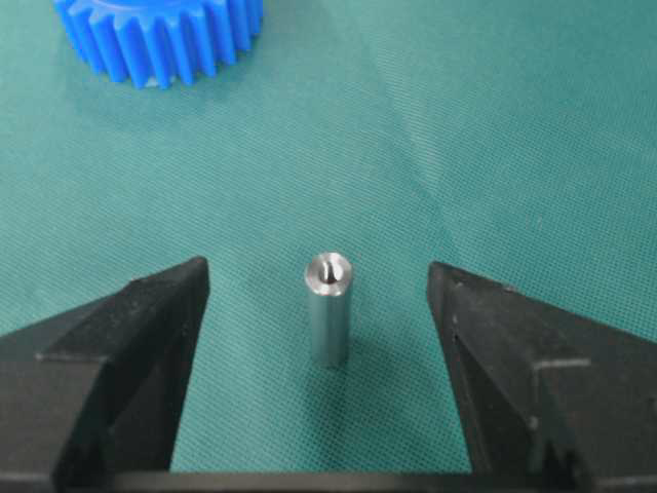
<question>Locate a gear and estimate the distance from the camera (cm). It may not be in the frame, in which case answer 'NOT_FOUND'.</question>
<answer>(x=158, y=36), 24 cm</answer>
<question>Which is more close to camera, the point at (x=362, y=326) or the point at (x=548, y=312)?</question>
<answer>The point at (x=548, y=312)</answer>
